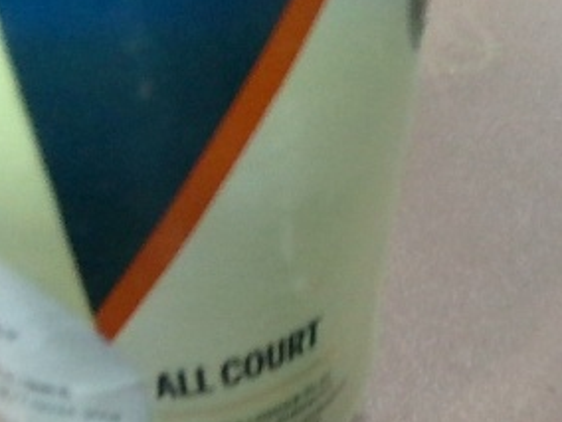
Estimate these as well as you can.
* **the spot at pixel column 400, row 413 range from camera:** 166 mm.
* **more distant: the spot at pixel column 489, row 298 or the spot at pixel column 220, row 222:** The spot at pixel column 489, row 298.
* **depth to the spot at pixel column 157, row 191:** 79 mm.
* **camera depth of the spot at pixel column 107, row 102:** 71 mm.
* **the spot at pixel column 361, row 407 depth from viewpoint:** 166 mm.
